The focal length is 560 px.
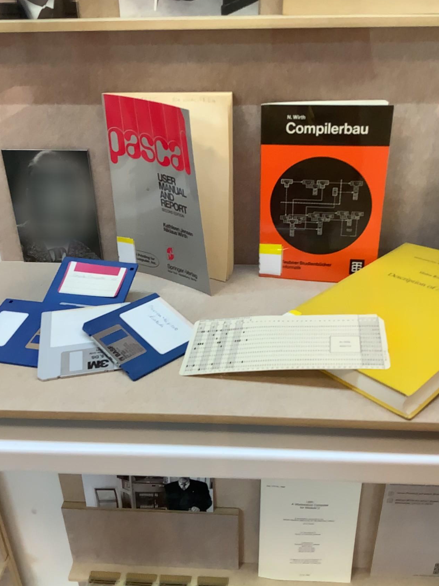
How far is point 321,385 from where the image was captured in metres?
0.50

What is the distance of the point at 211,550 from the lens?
106 cm

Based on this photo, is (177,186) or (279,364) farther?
(177,186)

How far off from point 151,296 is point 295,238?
18 centimetres

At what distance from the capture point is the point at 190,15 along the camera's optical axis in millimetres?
587

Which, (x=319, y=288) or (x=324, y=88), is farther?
(x=319, y=288)

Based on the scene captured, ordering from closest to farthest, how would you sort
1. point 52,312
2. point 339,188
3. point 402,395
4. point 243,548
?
point 402,395 < point 52,312 < point 339,188 < point 243,548

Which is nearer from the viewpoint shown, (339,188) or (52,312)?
(52,312)

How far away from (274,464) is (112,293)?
253 mm

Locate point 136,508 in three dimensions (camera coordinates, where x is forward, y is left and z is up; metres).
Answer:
(1.02, 0.15, -0.39)

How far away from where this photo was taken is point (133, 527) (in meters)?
1.04

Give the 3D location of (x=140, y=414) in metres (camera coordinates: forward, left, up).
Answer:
(0.49, 0.07, -0.11)

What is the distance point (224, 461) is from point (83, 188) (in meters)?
0.38

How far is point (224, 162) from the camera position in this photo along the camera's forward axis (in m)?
0.65

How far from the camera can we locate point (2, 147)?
0.68 metres

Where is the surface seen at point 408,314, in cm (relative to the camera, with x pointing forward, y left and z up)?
(53, -18, -2)

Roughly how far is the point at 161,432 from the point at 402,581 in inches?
31.3

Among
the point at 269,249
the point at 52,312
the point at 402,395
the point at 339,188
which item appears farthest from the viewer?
the point at 269,249

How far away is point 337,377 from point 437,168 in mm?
309

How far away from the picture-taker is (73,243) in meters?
0.73

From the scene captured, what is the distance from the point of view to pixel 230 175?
2.20ft

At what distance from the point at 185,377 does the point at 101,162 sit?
1.00ft

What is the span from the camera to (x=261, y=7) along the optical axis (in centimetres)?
58
